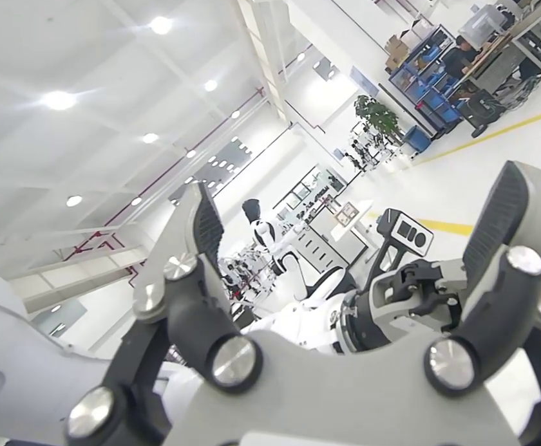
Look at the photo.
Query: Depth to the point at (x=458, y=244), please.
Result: around 1.98 m
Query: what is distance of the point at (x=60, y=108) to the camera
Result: around 5.23 m
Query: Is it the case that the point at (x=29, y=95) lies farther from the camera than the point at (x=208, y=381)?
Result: yep
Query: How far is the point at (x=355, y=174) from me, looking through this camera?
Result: around 6.75 m
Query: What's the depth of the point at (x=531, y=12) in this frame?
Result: around 2.32 m
